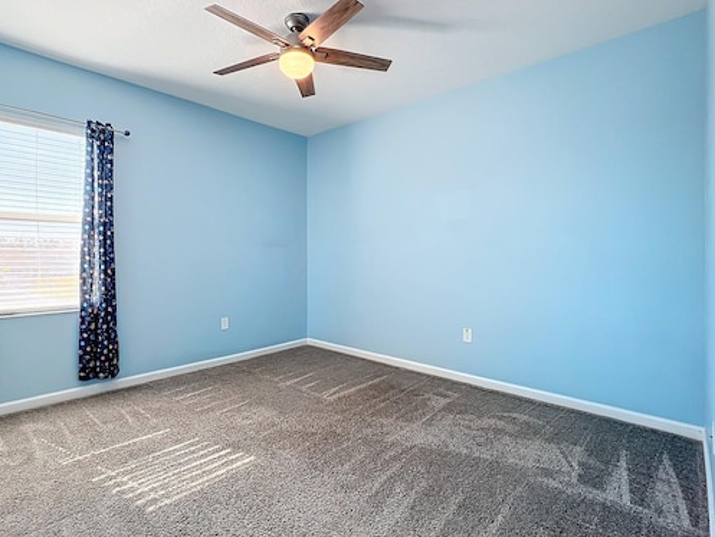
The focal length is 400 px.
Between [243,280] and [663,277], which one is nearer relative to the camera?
[663,277]

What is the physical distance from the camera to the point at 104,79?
302 cm

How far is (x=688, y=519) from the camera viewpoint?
190 centimetres

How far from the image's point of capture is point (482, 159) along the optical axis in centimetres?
350

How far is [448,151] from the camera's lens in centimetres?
369

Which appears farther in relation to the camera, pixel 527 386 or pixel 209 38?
pixel 527 386

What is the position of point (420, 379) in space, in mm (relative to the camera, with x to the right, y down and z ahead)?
(545, 998, 3685)

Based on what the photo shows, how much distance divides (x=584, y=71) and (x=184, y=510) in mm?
3690

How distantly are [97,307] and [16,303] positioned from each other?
52 centimetres

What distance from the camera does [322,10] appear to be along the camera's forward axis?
2.33 metres

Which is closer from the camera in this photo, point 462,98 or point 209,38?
point 209,38

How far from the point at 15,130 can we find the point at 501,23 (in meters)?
3.39

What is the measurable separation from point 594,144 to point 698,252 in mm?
938

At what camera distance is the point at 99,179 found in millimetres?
2944

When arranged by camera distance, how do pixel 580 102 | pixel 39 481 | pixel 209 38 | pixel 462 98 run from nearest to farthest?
pixel 39 481
pixel 209 38
pixel 580 102
pixel 462 98

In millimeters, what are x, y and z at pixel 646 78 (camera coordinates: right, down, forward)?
(1872, -1251, 2795)

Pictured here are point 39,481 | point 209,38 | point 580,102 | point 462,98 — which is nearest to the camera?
point 39,481

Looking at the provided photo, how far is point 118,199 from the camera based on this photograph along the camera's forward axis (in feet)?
10.3

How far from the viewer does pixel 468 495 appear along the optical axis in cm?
198

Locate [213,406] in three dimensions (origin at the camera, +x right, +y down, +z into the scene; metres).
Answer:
(-1.10, 1.04, 2.90)

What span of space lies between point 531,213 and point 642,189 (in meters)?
0.69

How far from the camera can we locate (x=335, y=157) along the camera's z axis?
15.0ft

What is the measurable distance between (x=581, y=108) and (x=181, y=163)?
3.32 meters
